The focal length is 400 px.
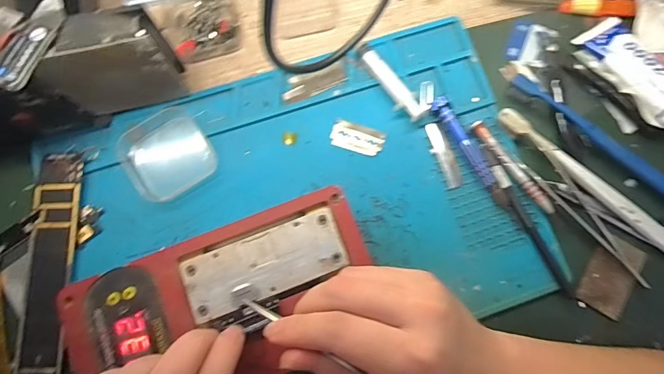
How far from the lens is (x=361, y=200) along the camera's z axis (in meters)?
0.327

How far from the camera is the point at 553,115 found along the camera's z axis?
0.333m

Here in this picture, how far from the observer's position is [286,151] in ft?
1.106

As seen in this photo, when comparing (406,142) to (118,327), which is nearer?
(118,327)

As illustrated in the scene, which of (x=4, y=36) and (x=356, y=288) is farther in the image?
(x=4, y=36)

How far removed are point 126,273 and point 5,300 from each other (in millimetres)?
132

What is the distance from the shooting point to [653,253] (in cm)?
30.3

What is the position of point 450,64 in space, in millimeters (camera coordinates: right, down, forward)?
(104, -107, 348)

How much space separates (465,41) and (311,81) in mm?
141

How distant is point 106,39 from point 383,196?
0.220 meters

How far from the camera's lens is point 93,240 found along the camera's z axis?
33.2 cm

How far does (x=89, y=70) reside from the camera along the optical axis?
0.298 meters

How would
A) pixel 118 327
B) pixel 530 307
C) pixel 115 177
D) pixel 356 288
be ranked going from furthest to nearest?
pixel 115 177
pixel 530 307
pixel 118 327
pixel 356 288

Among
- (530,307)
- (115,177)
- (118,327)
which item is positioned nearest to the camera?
(118,327)

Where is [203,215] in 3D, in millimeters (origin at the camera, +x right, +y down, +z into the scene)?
(-100, 23, 327)

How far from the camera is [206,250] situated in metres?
0.267

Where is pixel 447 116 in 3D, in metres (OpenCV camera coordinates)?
(0.096, -0.058, 0.326)

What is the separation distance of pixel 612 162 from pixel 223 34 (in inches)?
13.96

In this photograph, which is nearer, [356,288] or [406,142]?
[356,288]

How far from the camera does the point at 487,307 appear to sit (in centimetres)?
30.0

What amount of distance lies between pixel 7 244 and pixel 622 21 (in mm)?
549

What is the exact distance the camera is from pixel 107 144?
0.350 m

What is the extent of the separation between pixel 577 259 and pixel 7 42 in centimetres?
43.1
